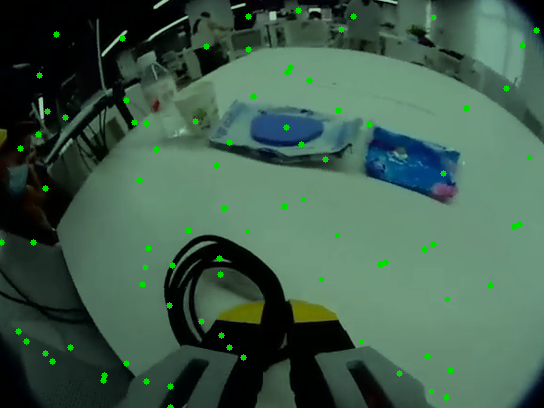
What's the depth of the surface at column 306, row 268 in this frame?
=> ~16.2 centimetres.
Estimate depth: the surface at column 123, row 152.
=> ~38.0 centimetres.
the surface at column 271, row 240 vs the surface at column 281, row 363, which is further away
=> The surface at column 271, row 240.
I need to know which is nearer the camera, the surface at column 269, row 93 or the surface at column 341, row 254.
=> The surface at column 341, row 254.
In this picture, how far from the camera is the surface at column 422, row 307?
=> ~11.8 centimetres.
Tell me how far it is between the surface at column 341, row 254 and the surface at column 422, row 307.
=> ~9.3 centimetres.
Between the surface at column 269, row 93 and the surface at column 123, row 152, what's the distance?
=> ~37.7 centimetres.
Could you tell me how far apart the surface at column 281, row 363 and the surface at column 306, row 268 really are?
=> ~8.4 centimetres.
